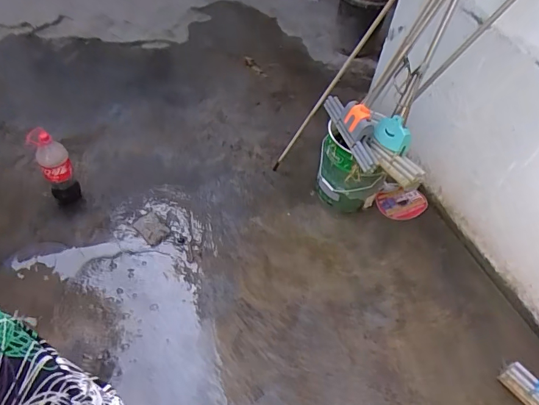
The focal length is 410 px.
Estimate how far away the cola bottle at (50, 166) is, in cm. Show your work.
Edge pixels: (37, 127), (75, 202)
True span ~ 30.6 cm
Span in pixels = sqrt((75 - 37)**2 + (202 - 127)**2) = 84 px
Depth = focal length * true span / span in pixels = 410 * 30.6 / 84 = 149.4 cm
